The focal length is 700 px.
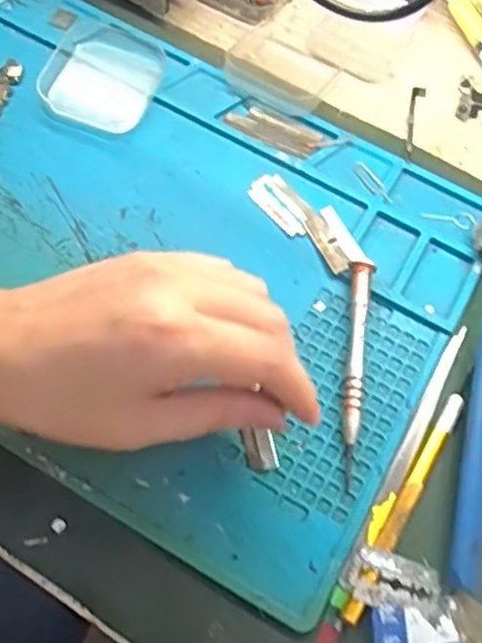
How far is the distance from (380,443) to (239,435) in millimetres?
67

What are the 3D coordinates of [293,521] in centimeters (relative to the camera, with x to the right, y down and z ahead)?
(2.4, 8.9, 31.8)

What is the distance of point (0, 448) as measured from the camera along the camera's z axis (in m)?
0.323

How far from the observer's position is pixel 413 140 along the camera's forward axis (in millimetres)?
412

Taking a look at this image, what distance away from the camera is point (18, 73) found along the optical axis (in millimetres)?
416

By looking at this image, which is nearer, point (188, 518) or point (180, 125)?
point (188, 518)

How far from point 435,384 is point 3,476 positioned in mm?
209

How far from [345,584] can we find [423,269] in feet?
0.540

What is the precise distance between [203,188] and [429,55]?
18.2cm

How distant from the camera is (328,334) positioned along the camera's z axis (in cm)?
35.7

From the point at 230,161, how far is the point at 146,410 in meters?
0.181

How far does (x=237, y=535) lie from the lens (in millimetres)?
314

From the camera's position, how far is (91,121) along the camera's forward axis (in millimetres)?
399

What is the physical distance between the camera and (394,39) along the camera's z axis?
1.459 ft

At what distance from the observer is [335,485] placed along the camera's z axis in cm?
32.5

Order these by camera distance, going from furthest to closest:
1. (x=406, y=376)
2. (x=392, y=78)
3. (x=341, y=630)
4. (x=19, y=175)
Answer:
(x=392, y=78) → (x=19, y=175) → (x=406, y=376) → (x=341, y=630)

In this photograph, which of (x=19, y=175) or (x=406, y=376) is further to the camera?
(x=19, y=175)

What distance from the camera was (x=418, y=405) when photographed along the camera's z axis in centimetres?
34.1

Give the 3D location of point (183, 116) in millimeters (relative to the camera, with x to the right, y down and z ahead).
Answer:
(-34, -121, 407)

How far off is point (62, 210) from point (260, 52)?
0.551 ft

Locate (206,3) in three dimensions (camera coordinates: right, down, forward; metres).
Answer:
(-0.023, -0.213, 0.456)

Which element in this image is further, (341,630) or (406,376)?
(406,376)

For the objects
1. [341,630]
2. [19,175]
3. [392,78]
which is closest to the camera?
[341,630]
